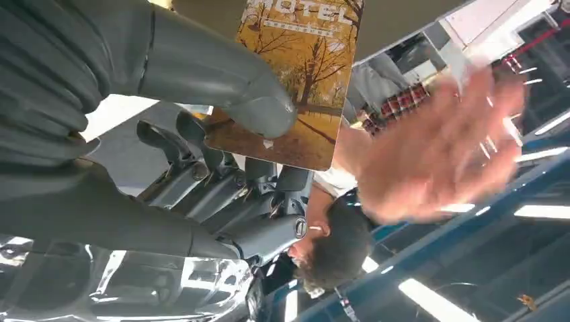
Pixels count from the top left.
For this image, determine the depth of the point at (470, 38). It's about 547mm away.
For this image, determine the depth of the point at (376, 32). It's about 313mm away.
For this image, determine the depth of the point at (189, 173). It's about 160mm away.
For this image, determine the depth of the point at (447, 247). It's about 3575mm away.
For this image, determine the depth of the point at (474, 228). It's about 3604mm away.
